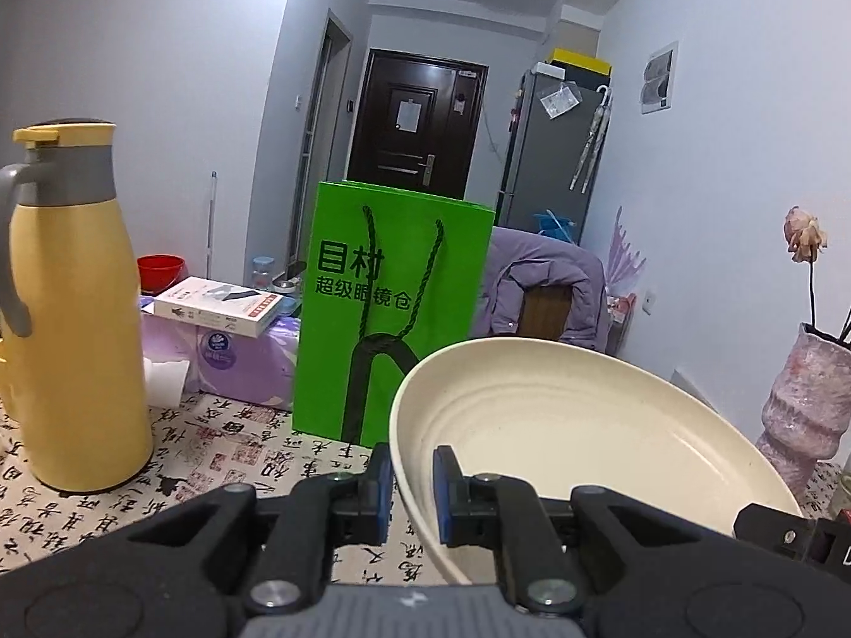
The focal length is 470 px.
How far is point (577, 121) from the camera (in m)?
2.711
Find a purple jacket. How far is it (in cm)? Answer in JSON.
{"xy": [520, 259], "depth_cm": 116.0}
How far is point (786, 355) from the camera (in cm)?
92.8
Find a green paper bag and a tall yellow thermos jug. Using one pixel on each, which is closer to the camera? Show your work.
Green paper bag: pixel (394, 268), depth ≈ 45.9 cm
Tall yellow thermos jug: pixel (61, 254), depth ≈ 27.9 cm
Compare the depths: 27.9 < 45.9
Closer to the camera: tall yellow thermos jug
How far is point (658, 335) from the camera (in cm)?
169.5
